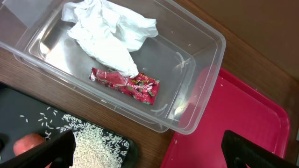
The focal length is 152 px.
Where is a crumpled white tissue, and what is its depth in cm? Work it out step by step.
Position in the image: (109, 32)
Opposite edges: (63, 8), (140, 48)
Apparent span = sqrt((140 - 63)**2 + (48 - 8)**2) = 87 px
Physical span ~ 15.7 cm
Distance = focal length * physical span / apparent span = 152 * 15.7 / 87 = 27.4 cm
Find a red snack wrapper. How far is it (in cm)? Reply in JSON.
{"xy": [126, 84], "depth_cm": 29.0}
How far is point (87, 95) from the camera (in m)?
0.288
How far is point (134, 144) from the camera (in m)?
0.298
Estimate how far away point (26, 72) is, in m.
0.266
